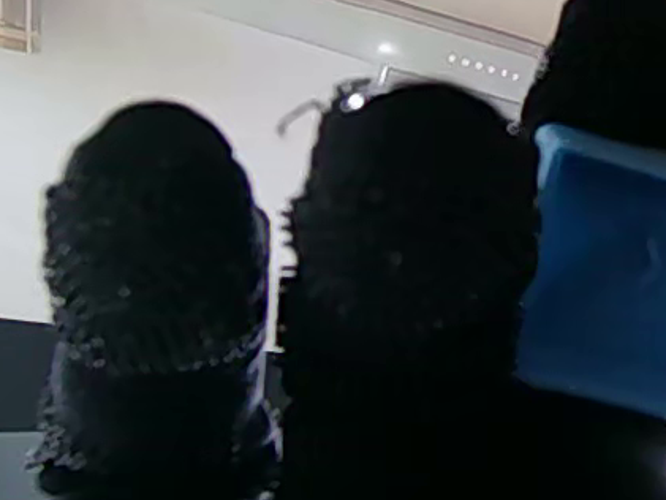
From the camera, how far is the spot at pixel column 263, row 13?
27.3 in
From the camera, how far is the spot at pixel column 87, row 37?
29.5 in
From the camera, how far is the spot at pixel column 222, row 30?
28.5 in
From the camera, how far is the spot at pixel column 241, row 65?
29.5 in
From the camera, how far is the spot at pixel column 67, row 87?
31.3 in
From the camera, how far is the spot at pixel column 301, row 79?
29.5 in
